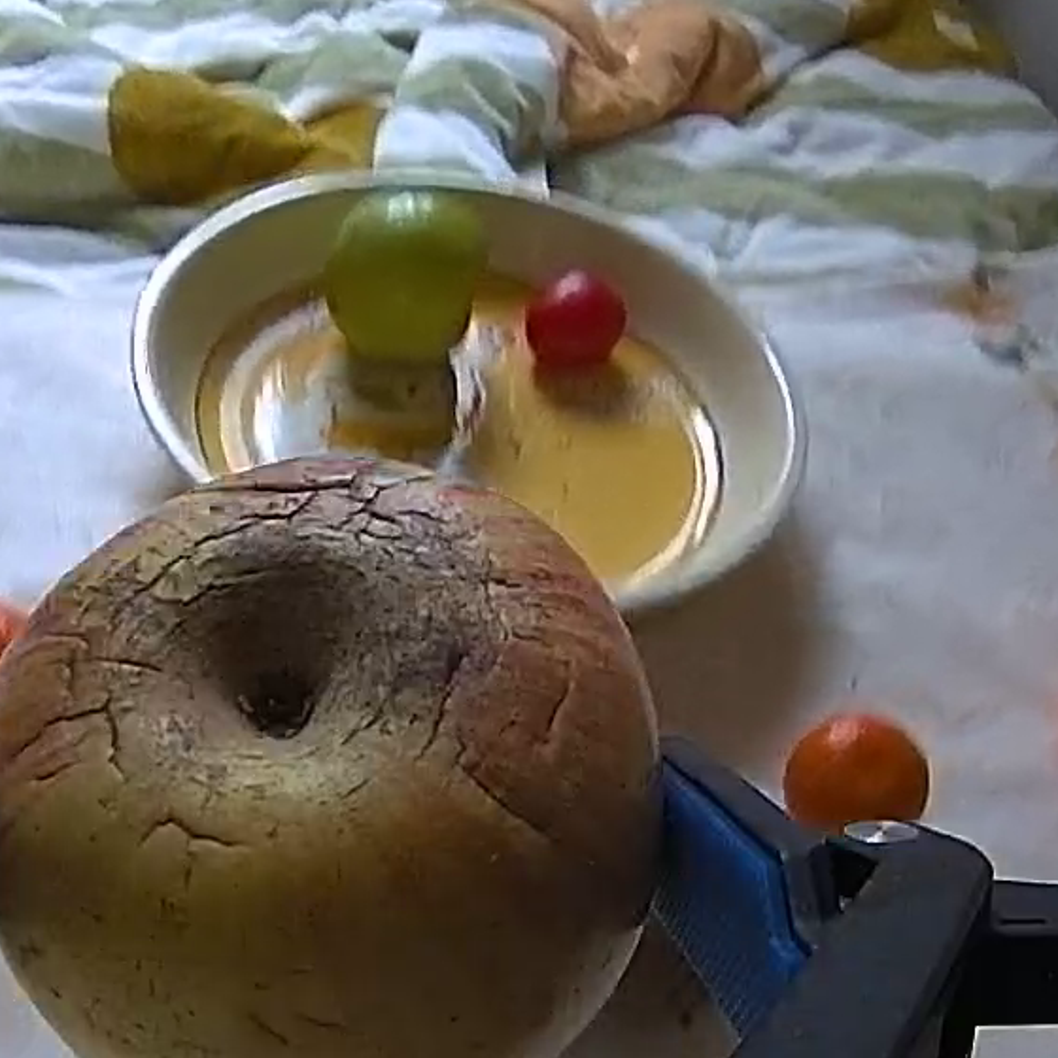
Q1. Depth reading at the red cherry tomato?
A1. About 44.1cm

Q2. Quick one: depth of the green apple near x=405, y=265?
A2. About 41.6cm

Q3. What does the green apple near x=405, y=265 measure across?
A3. About 4.7cm

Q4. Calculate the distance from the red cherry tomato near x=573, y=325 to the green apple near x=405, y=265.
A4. About 6.2cm

